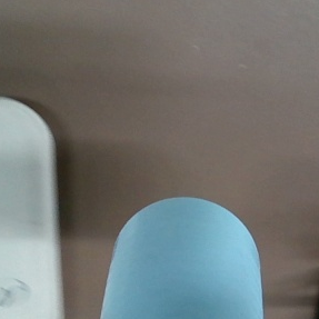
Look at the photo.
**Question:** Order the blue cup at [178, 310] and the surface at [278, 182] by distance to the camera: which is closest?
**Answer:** The blue cup at [178, 310].

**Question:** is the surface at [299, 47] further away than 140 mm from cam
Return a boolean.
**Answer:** True

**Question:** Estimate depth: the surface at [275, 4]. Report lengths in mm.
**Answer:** 318 mm.

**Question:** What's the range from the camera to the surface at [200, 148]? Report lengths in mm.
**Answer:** 351 mm.

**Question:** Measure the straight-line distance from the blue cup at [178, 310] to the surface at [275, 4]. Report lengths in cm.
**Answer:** 25.8 cm.

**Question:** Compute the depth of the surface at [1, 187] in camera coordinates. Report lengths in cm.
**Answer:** 34.9 cm.

